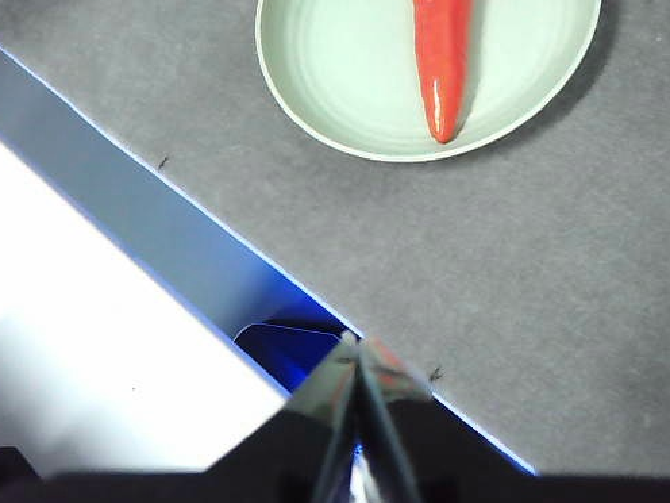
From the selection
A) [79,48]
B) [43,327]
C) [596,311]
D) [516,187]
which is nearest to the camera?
[596,311]

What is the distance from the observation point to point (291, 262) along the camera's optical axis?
358 mm

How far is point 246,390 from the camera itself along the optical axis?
1.150 feet

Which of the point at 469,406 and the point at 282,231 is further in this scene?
the point at 282,231

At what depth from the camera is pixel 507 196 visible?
0.33 m

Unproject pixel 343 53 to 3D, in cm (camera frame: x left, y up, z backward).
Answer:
(-0.6, 12.4, -37.9)

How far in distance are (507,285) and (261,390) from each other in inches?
5.85

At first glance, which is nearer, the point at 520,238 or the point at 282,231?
the point at 520,238

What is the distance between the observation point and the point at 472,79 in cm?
35.0

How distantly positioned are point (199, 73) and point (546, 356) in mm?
281

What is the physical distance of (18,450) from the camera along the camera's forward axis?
0.38 metres

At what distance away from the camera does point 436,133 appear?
33.2 centimetres

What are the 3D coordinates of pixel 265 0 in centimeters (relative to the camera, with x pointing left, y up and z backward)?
(4.3, 15.7, -37.9)

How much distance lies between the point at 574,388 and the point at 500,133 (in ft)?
0.45

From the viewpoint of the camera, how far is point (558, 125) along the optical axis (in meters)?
0.33

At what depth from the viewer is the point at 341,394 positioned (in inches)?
4.09

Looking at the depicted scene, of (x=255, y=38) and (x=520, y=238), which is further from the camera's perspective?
(x=255, y=38)

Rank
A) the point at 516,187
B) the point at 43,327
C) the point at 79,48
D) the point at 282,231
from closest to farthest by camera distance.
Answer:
the point at 516,187, the point at 282,231, the point at 43,327, the point at 79,48

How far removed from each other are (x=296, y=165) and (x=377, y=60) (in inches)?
3.21

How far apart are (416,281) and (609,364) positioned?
10.5cm

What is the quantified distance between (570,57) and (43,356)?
0.35 metres

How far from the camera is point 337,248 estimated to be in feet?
1.16

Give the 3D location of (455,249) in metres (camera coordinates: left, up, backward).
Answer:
(-0.067, 0.001, -0.333)
